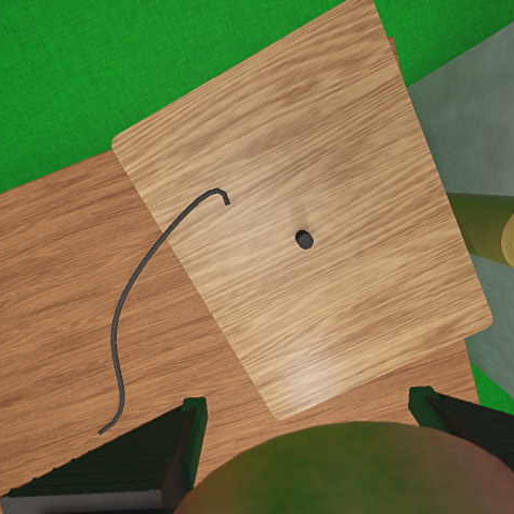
Q: The spot at column 241, row 165 sideways from the fingers: how far? Report lengths in cm. Answer in a sentence.
A: Lining my fingers up with the spot at column 241, row 165 takes a sideways move of 3.5 cm to the left.
Q: How big is the sideways gap from the hand to the spot at column 67, row 215, and which way? Report lengths in cm. Answer in a sentence.
A: The horizontal offset in the image from the tool tip to the spot at column 67, row 215 is 24.6 cm to the left.
Q: Figure out the distance from the fingertips to the cap at column 304, row 239. Report lengths in cm. Answer in a sentence.
A: The gap between the jaw tips and the cap at column 304, row 239 is about 26.2 cm.
Q: How far must the jaws travel forward to reach the level of the spot at column 67, row 215? Report lengths in cm. Answer in a sentence.
A: Counting only the direction the gripper points, the spot at column 67, row 215 is ahead of the jaw tips by 29.1 cm.
Q: Work out how far the gripper fingertips are from the spot at column 133, row 396. Report lengths in cm. Reply in plain English.
A: Straight-line range from the fingertips to the spot at column 133, row 396: 41.0 cm.
Q: Measured only along the gripper's pointing direction, how far away from the fingertips is the spot at column 241, row 165? Report lengths in cm. Answer in a sentence.
A: The approach depth from the fingertips to the spot at column 241, row 165 is about 29.0 cm.
